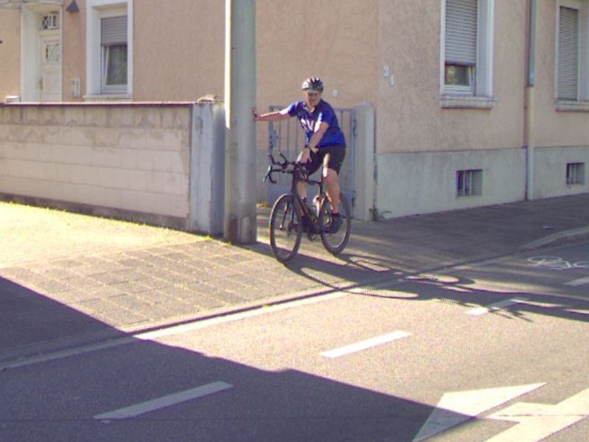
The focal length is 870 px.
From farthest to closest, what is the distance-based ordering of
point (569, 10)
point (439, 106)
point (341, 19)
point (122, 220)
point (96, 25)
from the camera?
point (569, 10) > point (96, 25) > point (439, 106) > point (341, 19) > point (122, 220)

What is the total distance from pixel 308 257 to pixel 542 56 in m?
8.92

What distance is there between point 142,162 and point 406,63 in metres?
4.47

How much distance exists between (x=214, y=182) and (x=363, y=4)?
13.6 feet

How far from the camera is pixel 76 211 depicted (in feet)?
36.6

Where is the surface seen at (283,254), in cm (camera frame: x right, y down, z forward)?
(-13, 32, 906)

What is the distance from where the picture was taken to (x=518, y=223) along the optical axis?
12.7 meters

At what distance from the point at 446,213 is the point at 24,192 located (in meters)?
6.07

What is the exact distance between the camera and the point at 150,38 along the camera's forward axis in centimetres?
1519

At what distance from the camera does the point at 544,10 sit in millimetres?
16555

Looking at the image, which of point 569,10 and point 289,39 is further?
point 569,10

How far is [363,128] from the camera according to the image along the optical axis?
493 inches

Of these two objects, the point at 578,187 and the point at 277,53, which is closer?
the point at 277,53

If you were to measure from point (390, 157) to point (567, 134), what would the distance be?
6.10m

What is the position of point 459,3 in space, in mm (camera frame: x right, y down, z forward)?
(2549, -3328, 14526)

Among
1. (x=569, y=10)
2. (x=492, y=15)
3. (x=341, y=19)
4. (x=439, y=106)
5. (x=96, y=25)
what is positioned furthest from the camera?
(x=569, y=10)

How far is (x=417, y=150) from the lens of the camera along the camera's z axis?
526 inches

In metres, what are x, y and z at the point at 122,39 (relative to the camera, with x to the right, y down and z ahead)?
(-3.19, -3.26, 15.98)

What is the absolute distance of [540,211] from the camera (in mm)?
14084

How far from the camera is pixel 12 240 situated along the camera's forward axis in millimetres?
8827

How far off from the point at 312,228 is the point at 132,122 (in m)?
2.70

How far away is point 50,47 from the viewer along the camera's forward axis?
17.5m
